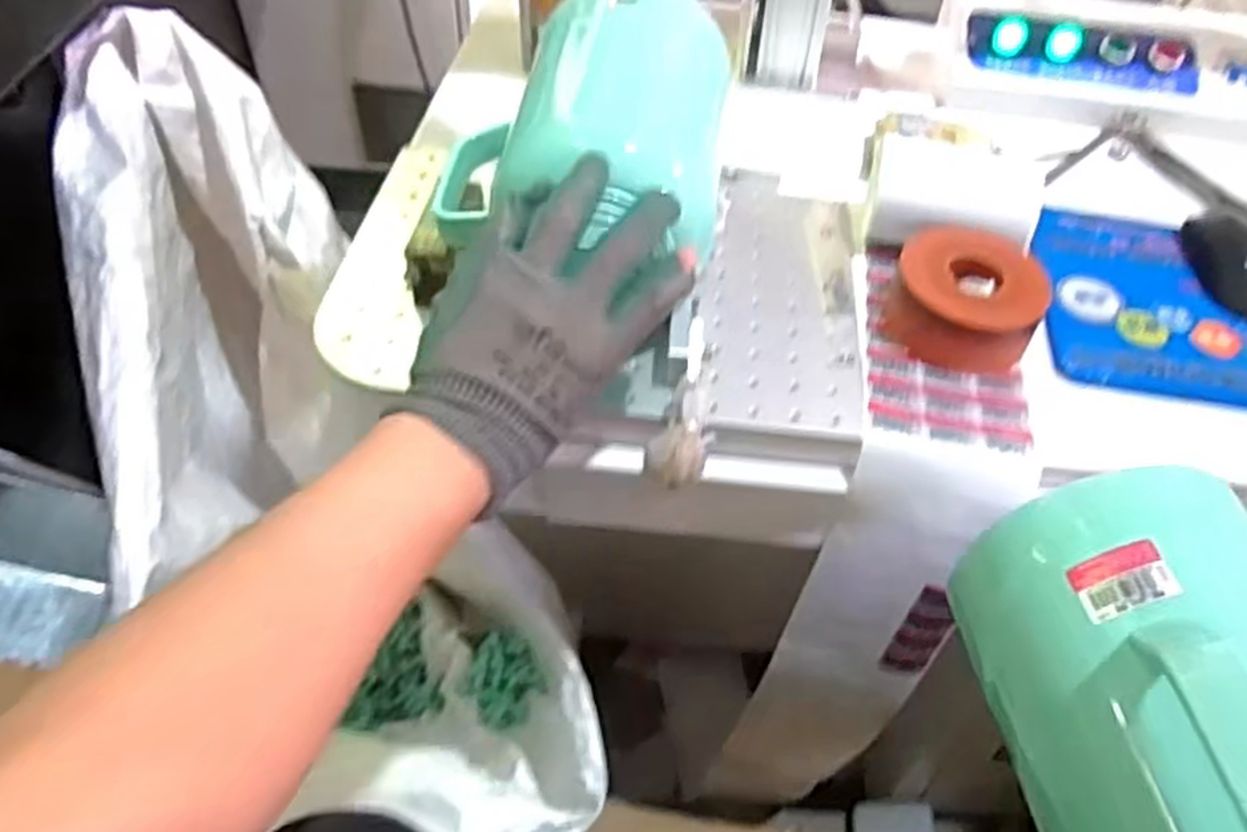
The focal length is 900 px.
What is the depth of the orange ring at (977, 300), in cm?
60.3
